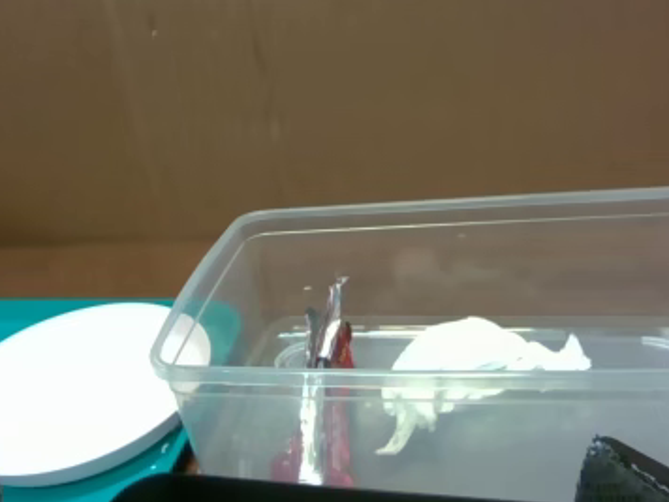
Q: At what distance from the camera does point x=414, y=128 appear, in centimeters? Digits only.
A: 58.2
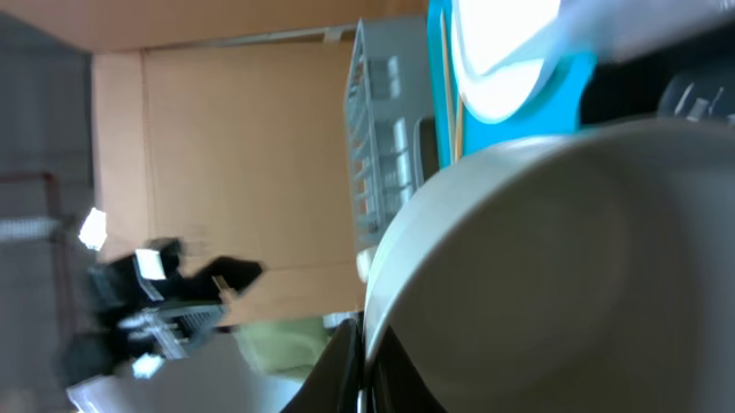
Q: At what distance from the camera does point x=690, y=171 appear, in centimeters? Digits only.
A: 10.2
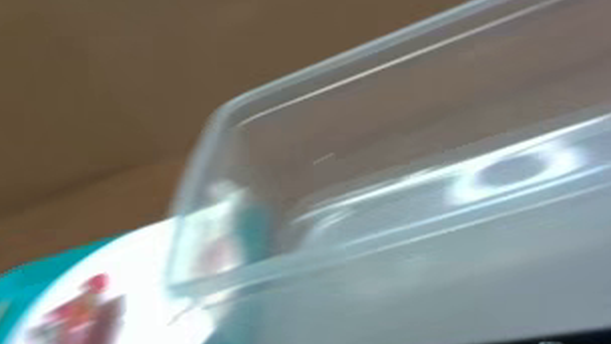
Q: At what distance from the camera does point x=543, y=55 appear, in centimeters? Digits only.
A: 39.4
